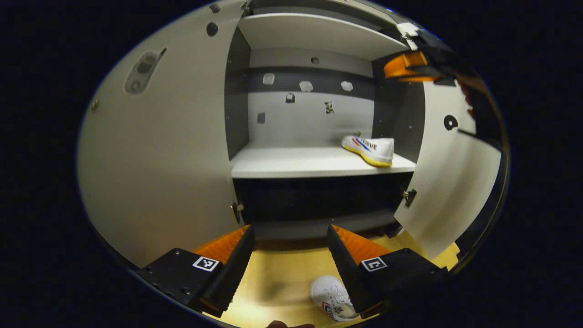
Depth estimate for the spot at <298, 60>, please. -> 37.2 centimetres
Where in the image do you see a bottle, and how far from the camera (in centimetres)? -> no bottle in this image
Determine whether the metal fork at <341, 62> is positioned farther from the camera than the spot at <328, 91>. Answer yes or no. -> not found
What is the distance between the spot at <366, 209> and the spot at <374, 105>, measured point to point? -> 42.1 centimetres
